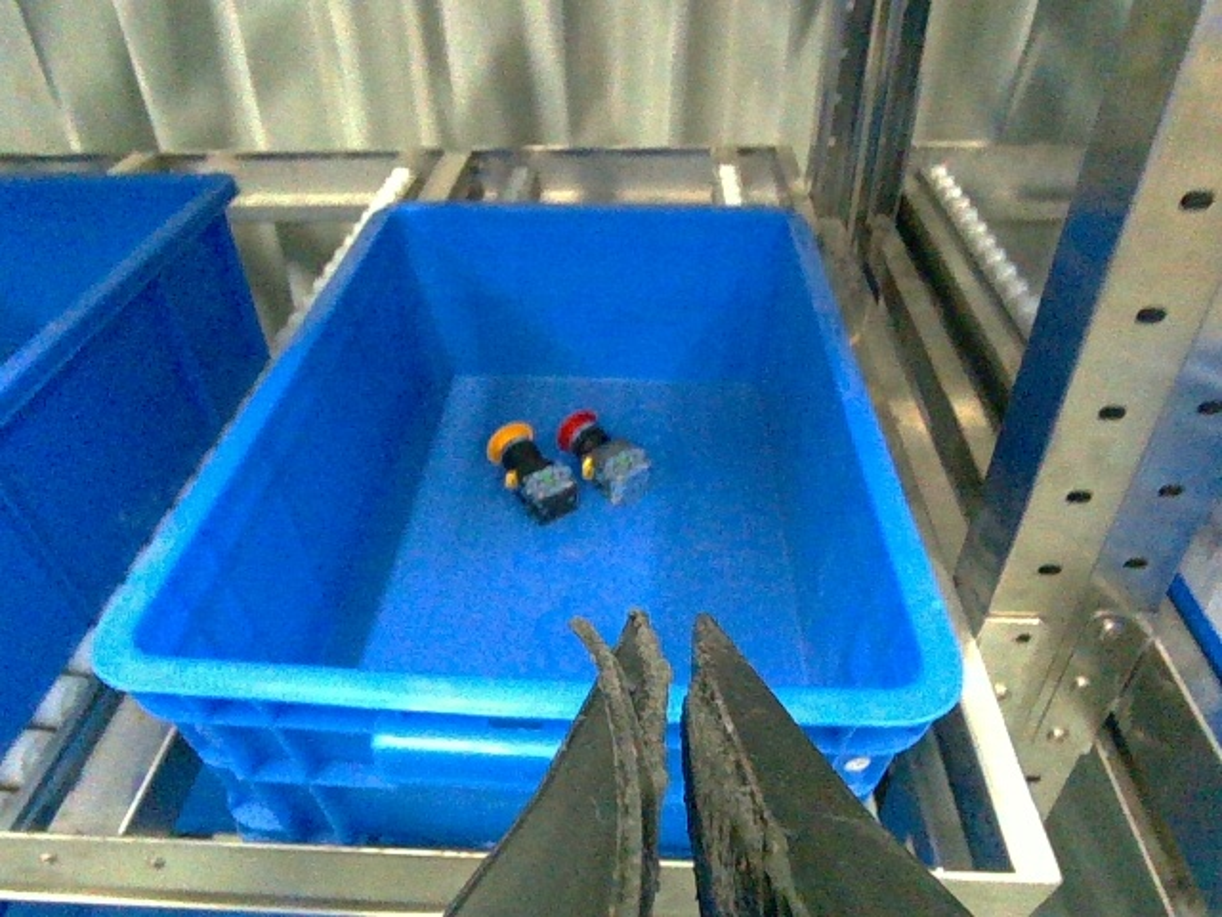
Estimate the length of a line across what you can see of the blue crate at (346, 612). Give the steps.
Actual size ≈ 33.5 cm
Edges: (135, 568), (890, 465)
Apparent size = sqrt((890 - 135)^2 + (568 - 465)^2) = 762 px
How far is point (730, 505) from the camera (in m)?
0.580
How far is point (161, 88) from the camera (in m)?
1.236
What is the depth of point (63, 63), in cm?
124.4
